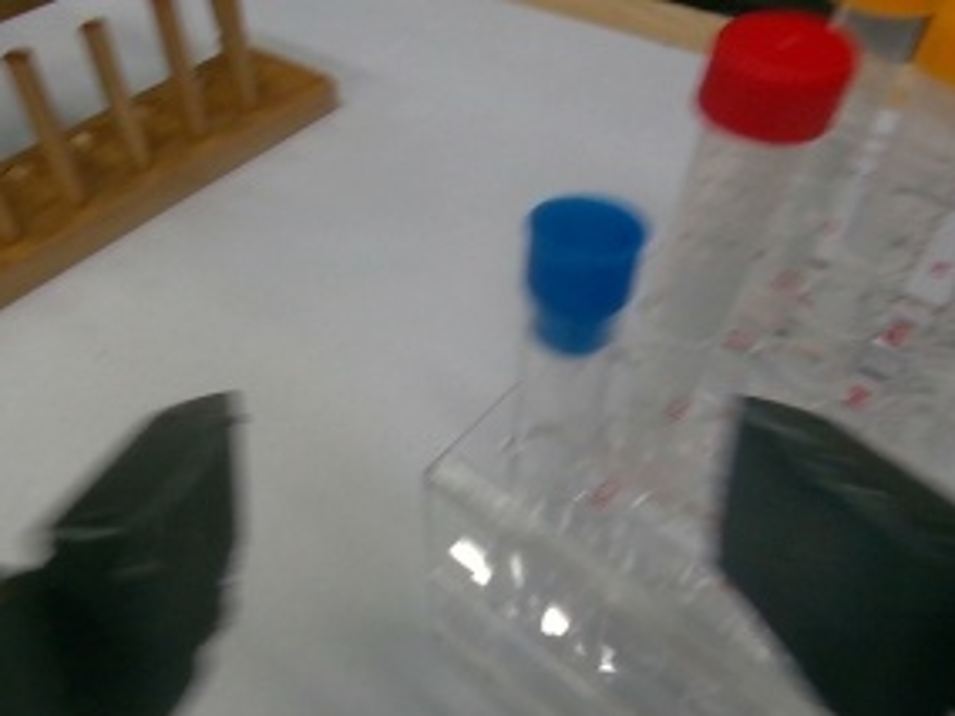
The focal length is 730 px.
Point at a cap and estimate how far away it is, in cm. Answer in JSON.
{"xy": [781, 58], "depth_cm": 10.5}
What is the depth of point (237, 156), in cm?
32.1
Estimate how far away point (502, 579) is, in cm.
14.0
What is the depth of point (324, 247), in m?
0.28
